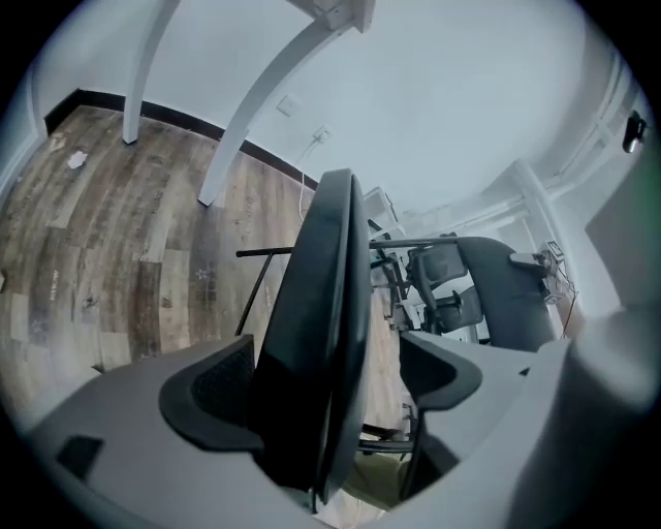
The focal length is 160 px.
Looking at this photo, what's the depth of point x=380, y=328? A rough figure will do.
about 1.36 m
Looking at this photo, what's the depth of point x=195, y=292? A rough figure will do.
about 0.42 m
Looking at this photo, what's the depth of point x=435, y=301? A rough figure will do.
about 1.17 m
